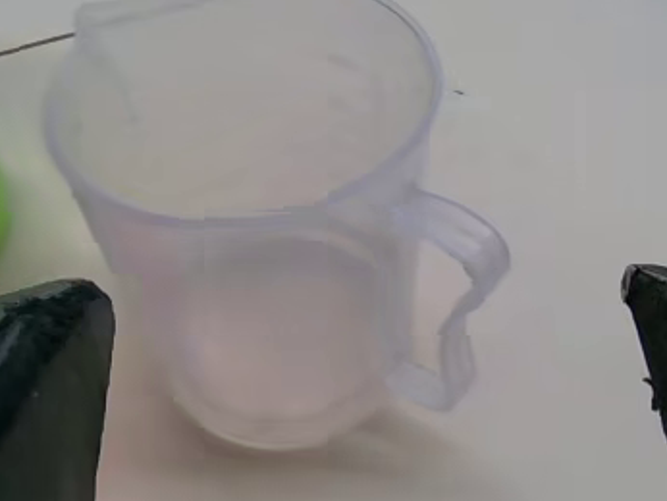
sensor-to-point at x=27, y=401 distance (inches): 2.5
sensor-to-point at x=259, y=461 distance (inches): 8.0
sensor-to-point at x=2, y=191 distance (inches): 10.5
